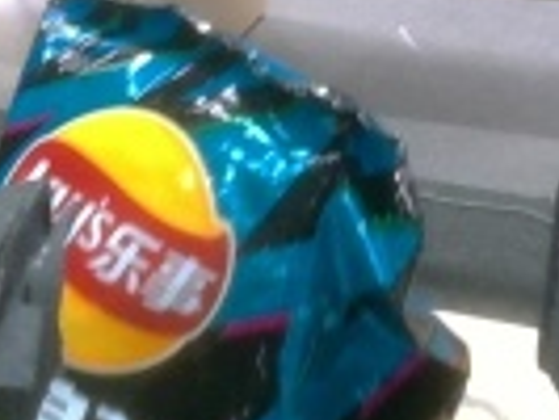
How far does the camera sit from the spot at pixel (x=35, y=60)?
=> 0.224 m
Does the spot at pixel (x=304, y=325) appear closer to the camera than the spot at pixel (x=401, y=224) in this picture? (Y/N)
=> N
How far into the scene is the spot at pixel (x=23, y=283), counting from the camera?
=> 0.091 m
how far apart the spot at pixel (x=23, y=283) and the spot at pixel (x=544, y=144)
=> 1.677 m
Compute the depth difference, the spot at pixel (x=502, y=115) minus the spot at pixel (x=262, y=90).
=> 1.597 m
depth of the spot at pixel (x=544, y=144)
=> 1.686 m
Between the spot at pixel (x=35, y=60) and the spot at pixel (x=262, y=90), how far is it?
=> 0.076 m
